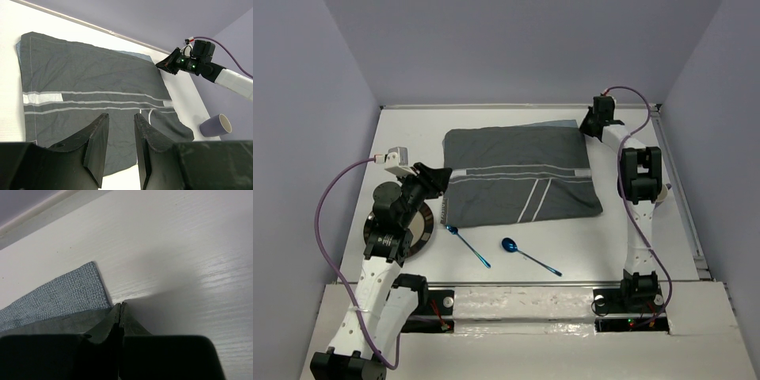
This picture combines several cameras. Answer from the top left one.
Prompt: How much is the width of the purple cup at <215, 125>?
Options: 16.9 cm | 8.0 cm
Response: 8.0 cm

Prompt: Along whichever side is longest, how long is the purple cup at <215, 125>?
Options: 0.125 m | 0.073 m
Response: 0.125 m

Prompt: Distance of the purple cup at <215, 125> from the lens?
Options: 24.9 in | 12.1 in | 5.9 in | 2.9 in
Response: 24.9 in

